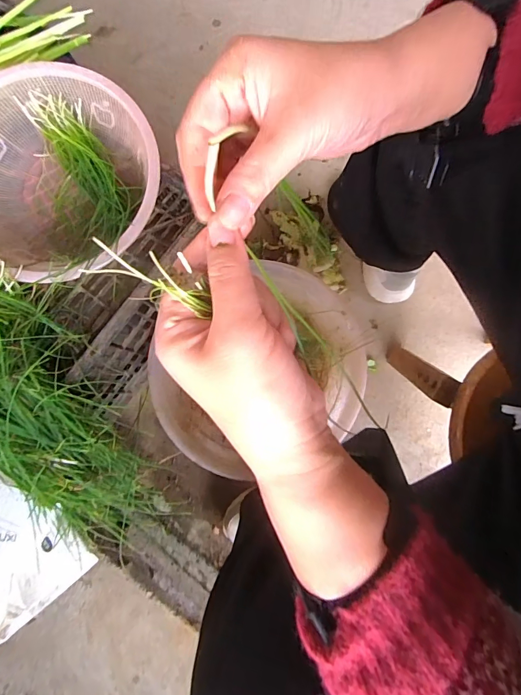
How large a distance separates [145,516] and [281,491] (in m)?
0.577

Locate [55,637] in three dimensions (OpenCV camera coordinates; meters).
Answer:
(-0.247, 0.342, 0.503)

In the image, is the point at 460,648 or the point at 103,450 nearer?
the point at 460,648

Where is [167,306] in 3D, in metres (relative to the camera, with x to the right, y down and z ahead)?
(-0.047, -0.023, 0.192)

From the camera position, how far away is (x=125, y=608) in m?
0.521

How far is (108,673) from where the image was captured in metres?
0.514

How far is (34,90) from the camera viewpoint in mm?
473

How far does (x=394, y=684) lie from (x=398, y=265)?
1.742 feet

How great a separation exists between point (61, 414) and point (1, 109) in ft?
1.389

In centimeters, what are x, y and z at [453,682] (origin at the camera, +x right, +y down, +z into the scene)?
(8.1, 13.8, 17.8)

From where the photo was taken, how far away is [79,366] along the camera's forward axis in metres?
0.498

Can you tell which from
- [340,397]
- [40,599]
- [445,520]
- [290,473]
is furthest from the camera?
[340,397]

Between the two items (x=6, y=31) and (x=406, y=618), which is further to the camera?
(x=6, y=31)

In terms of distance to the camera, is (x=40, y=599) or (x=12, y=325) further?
(x=40, y=599)

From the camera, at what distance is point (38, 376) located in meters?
0.450

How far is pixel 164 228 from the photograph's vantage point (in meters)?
0.546

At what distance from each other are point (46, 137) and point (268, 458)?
22.69 inches

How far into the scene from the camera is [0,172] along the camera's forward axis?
52.2cm

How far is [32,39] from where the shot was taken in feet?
1.566

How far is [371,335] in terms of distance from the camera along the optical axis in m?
0.721

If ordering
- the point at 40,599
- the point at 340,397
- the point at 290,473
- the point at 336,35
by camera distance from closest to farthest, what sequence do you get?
1. the point at 290,473
2. the point at 40,599
3. the point at 340,397
4. the point at 336,35

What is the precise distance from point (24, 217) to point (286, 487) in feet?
1.860

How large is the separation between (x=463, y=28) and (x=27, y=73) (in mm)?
538
